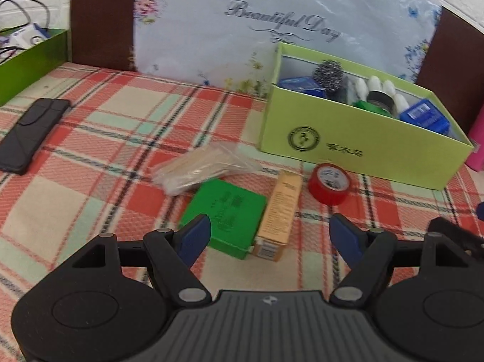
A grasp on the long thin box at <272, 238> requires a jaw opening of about 2.4 centimetres.
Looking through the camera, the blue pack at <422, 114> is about 31.1 centimetres away.
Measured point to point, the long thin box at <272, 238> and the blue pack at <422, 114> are 26.1 centimetres apart.
